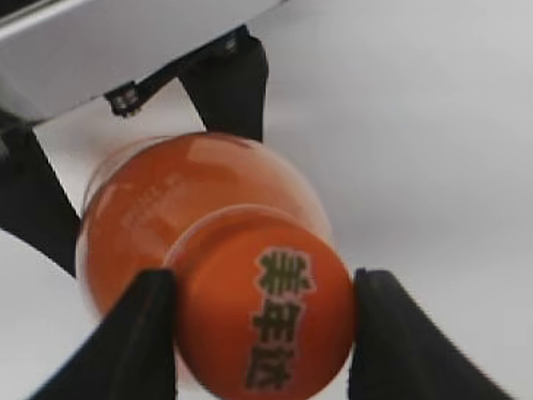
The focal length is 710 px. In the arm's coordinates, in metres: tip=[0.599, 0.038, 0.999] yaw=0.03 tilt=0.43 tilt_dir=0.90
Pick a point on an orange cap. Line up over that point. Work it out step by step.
Orange cap: pixel (266, 313)
Where the gripper would land: (266, 329)
Offset right in the picture ≈ -0.004 m
Offset up in the picture ≈ 0.007 m
Picture right, in the arm's axes = (cos(yaw), sin(yaw)) = (cos(0.03), sin(0.03)) = (1.000, 0.030)
Picture up, in the arm's axes = (-sin(yaw), cos(yaw)) = (-0.030, 1.000)
Move = offset right · picture right + offset up · picture up = -0.004 · (1.000, 0.030) + 0.007 · (-0.030, 1.000) = (-0.004, 0.007) m
Goal = tip + move = (0.599, 0.038) + (-0.004, 0.007) = (0.595, 0.045) m
Distance to move = √((-0.004)² + 0.007²) = 0.008 m
Lined up before moving (within 0.02 m)? 0.008 < 0.02, so yes
